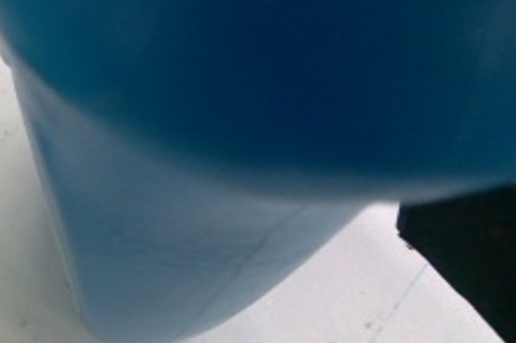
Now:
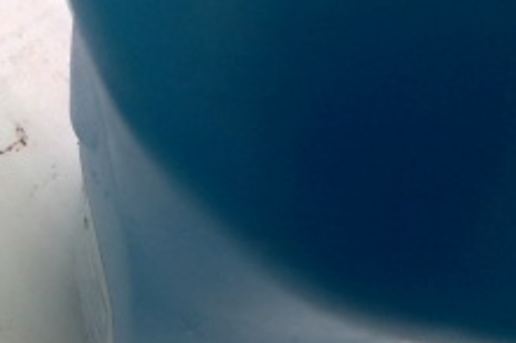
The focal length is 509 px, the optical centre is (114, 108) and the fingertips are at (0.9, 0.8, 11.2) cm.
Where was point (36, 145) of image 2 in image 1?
[5, 92]
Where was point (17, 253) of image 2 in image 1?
out of view
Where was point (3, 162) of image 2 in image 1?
out of view
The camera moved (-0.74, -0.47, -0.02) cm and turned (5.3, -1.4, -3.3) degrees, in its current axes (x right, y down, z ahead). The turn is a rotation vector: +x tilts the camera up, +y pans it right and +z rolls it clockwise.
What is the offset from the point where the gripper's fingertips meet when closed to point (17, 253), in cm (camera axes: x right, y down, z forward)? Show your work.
Same point in image 1: out of view, so can't triangulate
Estimated depth ~ 17.5 cm
Right of the camera = (x - centre x) * depth / focal length = (17 - 114) * 17.5 / 509 = -3.3 cm
Down from the camera = (y - centre y) * depth / focal length = (253 - 108) * 17.5 / 509 = 5.0 cm
Offset = (right, down, depth) - fingertips = (-3.3, 5.0, 17.5) - (0.9, 0.8, 11.2) = (-4.2, 4.2, 6.3) cm
Would closing now pinch that exact spot? no
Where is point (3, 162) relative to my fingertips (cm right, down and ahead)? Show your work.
Same point in image 1: out of view, so can't triangulate
Estimated depth ~ 19.3 cm
Right of the camera = (x - centre x) * depth / focal length = (3 - 114) * 19.3 / 509 = -4.2 cm
Down from the camera = (y - centre y) * depth / focal length = (162 - 108) * 19.3 / 509 = 2.0 cm
Offset = (right, down, depth) - fingertips = (-4.2, 2.0, 19.3) - (0.9, 0.8, 11.2) = (-5.1, 1.2, 8.1) cm
Would closing now pinch that exact spot? no
